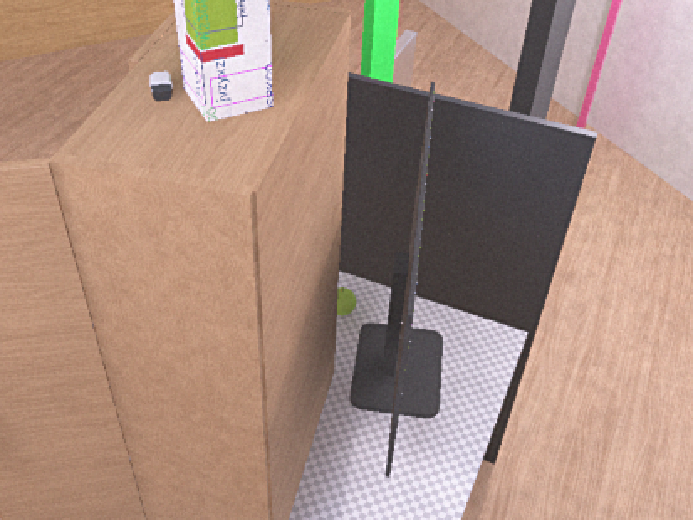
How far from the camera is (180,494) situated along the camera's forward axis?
3.567ft

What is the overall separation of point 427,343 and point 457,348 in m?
0.06

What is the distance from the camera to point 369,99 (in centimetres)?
169.1

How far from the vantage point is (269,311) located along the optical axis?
833mm

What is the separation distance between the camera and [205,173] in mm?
713

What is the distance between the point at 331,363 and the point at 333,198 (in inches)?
16.31

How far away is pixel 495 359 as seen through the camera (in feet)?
4.98

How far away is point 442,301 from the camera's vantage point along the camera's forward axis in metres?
1.98

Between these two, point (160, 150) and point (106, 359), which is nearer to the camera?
point (160, 150)

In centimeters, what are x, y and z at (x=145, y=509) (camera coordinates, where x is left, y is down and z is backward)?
(30.8, 38.1, -114.4)

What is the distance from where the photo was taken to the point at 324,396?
1.40 metres

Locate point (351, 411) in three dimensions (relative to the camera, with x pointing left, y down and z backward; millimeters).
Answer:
(-9, 283, -1407)

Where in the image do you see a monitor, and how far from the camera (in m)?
(423, 343), 1.529 m

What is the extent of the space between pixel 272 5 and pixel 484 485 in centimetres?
168.9

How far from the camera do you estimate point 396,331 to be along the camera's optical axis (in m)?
1.38

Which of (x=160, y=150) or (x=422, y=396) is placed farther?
(x=422, y=396)

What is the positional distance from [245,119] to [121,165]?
141 millimetres
